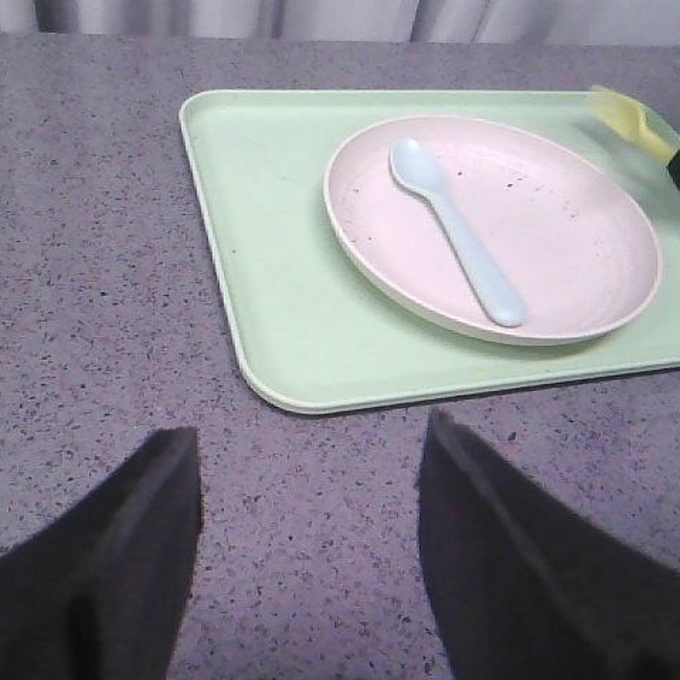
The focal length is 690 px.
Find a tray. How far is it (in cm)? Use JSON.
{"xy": [323, 346], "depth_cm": 35.2}
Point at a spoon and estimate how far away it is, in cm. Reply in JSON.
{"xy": [417, 170], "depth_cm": 45.0}
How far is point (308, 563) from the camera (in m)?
0.276
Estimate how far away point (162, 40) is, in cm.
54.6
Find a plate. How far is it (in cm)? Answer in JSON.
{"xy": [571, 240], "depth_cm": 43.7}
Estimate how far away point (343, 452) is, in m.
0.314
